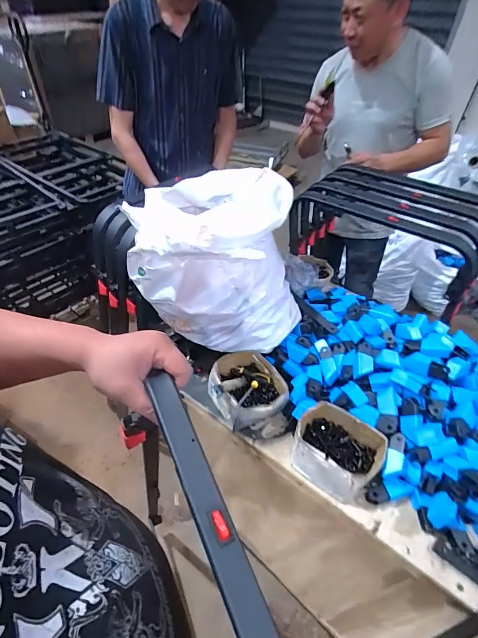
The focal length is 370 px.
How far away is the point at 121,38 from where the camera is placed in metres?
1.234

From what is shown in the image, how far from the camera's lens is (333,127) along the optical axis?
1.377 metres

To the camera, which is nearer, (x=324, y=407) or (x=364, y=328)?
(x=324, y=407)

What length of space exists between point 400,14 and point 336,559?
4.932 ft

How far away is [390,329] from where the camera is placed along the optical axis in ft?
2.825

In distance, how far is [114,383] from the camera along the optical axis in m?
0.369

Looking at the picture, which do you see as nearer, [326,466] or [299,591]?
[326,466]

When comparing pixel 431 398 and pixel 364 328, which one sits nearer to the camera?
pixel 431 398

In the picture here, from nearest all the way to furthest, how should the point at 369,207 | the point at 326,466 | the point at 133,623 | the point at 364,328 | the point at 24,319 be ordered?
the point at 133,623 → the point at 24,319 → the point at 326,466 → the point at 364,328 → the point at 369,207

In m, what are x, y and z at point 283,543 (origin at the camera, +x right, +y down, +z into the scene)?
(0.117, 0.601, 0.946)

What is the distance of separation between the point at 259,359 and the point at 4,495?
647 mm

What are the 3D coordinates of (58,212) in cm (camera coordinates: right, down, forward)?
(-90.0, -52.1, 180.2)

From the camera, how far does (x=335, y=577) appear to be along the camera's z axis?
87.3 cm

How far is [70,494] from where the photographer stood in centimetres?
28.3

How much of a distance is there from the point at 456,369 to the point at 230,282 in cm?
49.4

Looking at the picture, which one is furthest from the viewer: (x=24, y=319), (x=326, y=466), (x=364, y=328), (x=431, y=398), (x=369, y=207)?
(x=369, y=207)

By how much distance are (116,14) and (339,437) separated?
57.19 inches

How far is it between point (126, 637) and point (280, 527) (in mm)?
768

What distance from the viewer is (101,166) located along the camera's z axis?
7.695 ft

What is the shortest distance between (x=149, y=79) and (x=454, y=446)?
133.4 centimetres

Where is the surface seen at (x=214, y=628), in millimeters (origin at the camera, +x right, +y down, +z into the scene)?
(-73, 919, 1019)

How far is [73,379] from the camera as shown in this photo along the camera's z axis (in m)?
1.455

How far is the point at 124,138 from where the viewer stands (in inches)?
50.91
